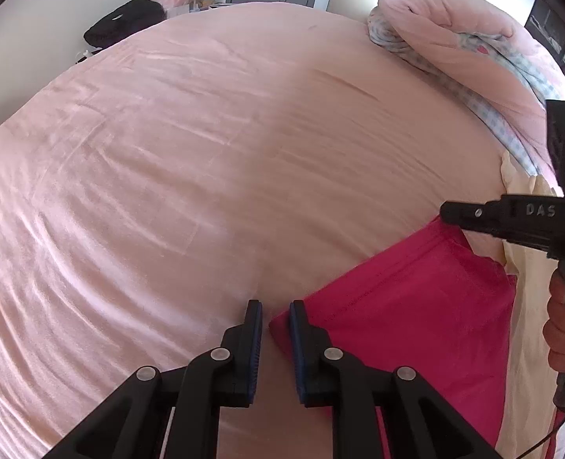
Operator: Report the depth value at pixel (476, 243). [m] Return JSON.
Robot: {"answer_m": 0.184}
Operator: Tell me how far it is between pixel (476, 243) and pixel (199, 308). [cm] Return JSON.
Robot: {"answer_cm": 24.8}
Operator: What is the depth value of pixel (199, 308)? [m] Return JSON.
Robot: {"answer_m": 0.123}
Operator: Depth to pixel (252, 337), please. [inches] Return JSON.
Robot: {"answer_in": 3.4}
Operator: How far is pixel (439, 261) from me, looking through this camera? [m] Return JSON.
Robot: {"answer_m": 0.150}
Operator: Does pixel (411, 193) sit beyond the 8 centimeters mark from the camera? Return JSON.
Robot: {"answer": true}
